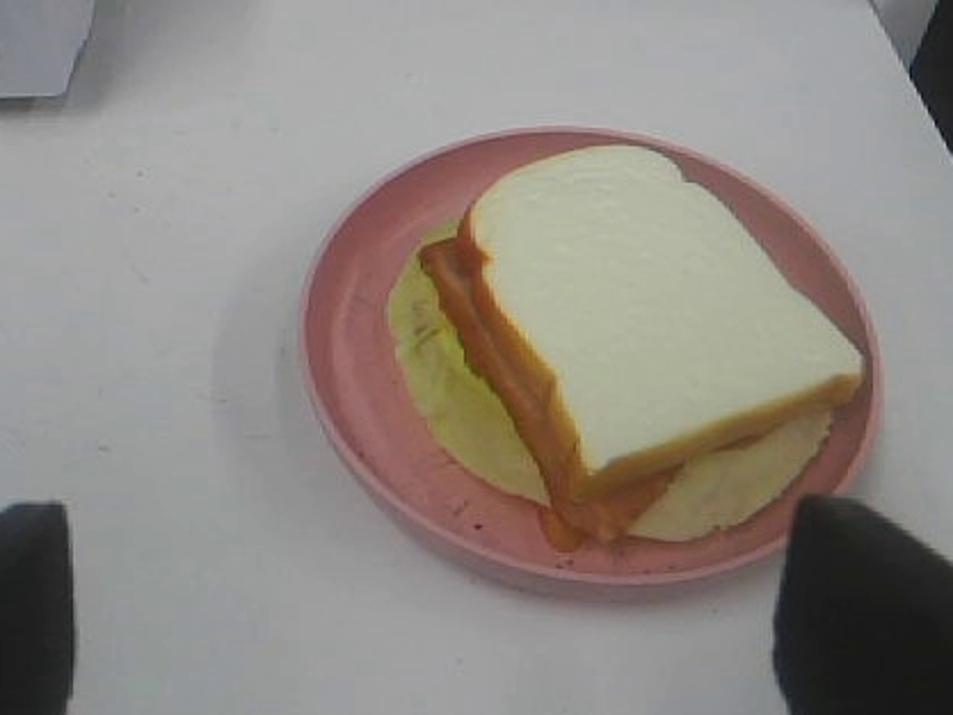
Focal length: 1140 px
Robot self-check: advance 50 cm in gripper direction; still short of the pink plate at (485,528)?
no
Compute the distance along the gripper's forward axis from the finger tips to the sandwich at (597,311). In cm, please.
Around 26.0 cm forward.
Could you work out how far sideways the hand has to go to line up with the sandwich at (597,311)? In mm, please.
Approximately 64 mm to the right.
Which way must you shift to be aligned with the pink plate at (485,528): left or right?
Right, I think.
